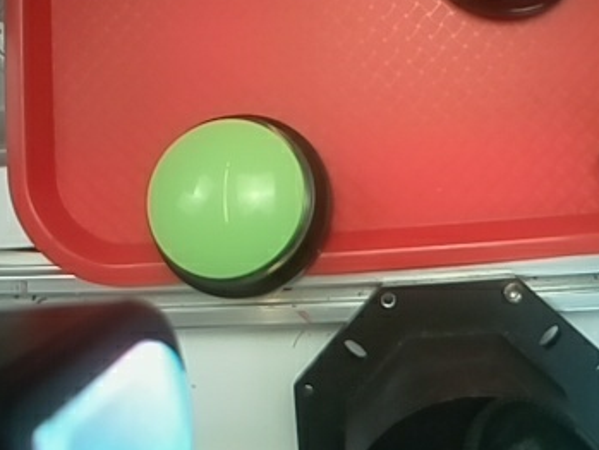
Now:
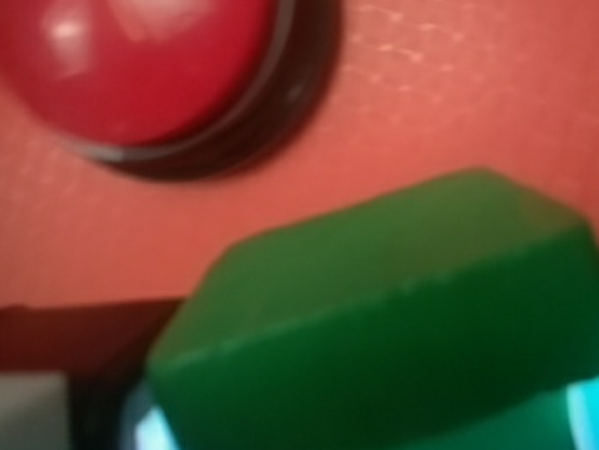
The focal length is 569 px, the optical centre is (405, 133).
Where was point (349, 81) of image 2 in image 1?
[570, 2]
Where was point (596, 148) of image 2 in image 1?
out of view
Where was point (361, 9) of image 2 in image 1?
out of view
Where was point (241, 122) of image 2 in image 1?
out of view
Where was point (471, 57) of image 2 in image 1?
out of view
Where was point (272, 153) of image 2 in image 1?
[521, 20]
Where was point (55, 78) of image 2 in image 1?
out of view
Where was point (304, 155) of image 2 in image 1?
[536, 27]
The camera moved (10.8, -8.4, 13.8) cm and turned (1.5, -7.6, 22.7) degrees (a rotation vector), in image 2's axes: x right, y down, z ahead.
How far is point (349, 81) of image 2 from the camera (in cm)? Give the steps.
Same point in image 1: (570, 2)
Lens distortion: small
With the camera's turn undone = (570, 2) rotated by (-1.5, 7.6, -22.7) degrees = (588, -58)
Shift in x = 588 − 349 = 239 px
Pixels from centre = 588 − 405 = 183 px
Depth = (focal length × move right − pixels from centre × move ahead) / shift = (569 × 10.8 − 183 × 13.8) / 239 = (6145.2 − 2525.4) / 239 = 3619.8 / 239 = 15.1 cm
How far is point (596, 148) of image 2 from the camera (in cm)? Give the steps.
Same point in image 1: out of view, so can't triangulate
Depth by eye ≈ 14.1 cm
